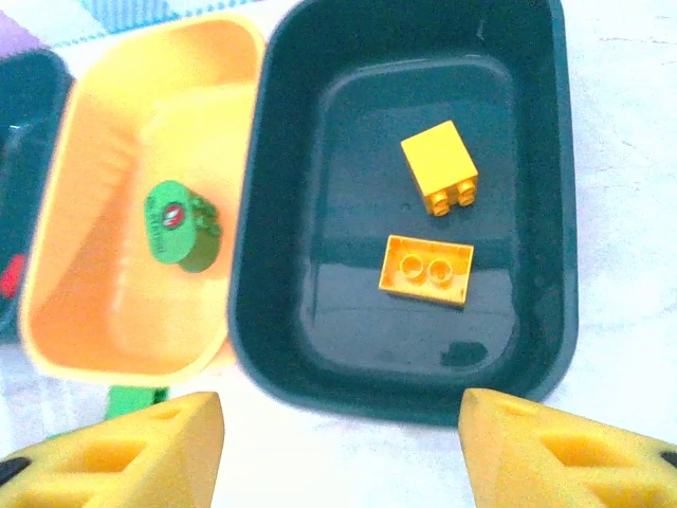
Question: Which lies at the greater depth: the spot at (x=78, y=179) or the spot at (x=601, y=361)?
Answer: The spot at (x=78, y=179) is further away.

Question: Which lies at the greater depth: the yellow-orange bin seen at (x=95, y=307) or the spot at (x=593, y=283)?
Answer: The yellow-orange bin seen at (x=95, y=307) is further away.

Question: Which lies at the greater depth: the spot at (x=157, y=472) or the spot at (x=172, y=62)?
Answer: The spot at (x=172, y=62) is further away.

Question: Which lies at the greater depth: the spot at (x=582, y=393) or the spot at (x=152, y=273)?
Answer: The spot at (x=152, y=273) is further away.

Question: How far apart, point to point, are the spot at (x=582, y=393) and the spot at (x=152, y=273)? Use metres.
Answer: Approximately 0.298 m.

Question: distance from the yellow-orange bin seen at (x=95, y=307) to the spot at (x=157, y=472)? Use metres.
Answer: It's about 0.294 m.

